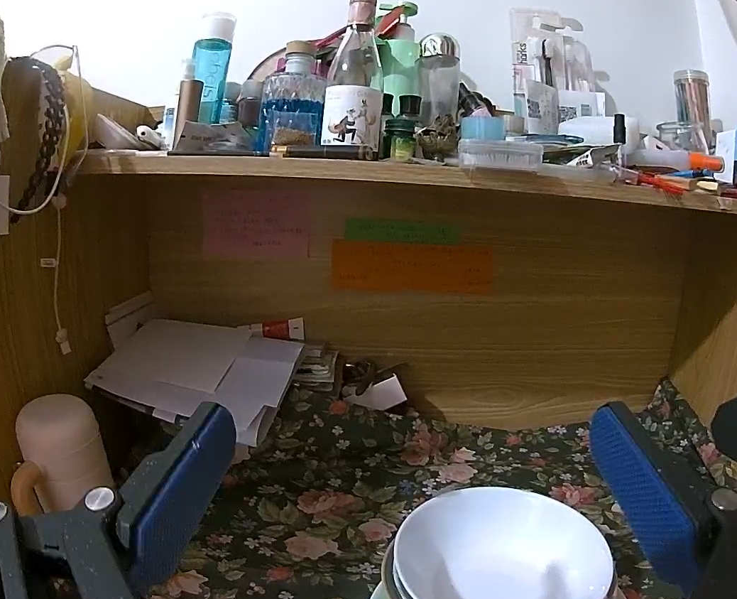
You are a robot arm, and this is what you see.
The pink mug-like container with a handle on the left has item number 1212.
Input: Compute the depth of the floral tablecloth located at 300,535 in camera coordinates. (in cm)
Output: 37.5
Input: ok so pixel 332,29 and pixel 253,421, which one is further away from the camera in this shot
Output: pixel 332,29
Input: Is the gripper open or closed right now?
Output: It's open
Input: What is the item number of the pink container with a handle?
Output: Item number 1212
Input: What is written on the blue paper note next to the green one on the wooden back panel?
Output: That note is orange, not blue
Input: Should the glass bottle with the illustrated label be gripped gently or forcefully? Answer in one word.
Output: Gently
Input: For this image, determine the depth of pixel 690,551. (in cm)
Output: 5.2
